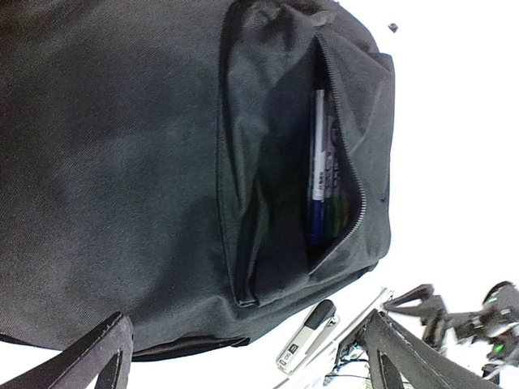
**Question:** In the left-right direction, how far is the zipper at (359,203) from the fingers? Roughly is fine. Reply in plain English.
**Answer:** Around 6 cm right.

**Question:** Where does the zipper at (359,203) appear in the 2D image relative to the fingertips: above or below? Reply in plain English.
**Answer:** The zipper at (359,203) appears above the fingertips in the 2D image.

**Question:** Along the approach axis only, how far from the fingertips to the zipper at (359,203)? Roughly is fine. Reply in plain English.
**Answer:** 8 cm ahead.

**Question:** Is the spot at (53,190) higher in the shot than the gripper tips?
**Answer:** Yes.

